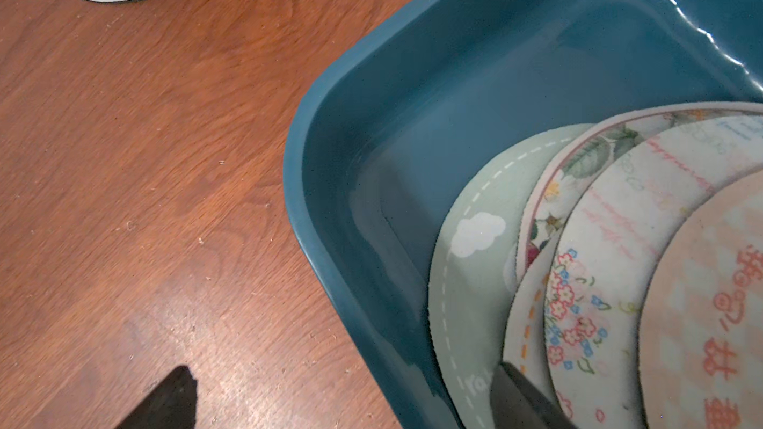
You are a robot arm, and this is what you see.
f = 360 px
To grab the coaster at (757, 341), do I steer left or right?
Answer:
Right.
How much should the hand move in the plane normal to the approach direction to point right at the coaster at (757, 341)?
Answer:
Right: 6.0 in / down: 0.9 in.
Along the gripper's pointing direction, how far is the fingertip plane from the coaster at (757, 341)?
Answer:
Around 1.4 in.
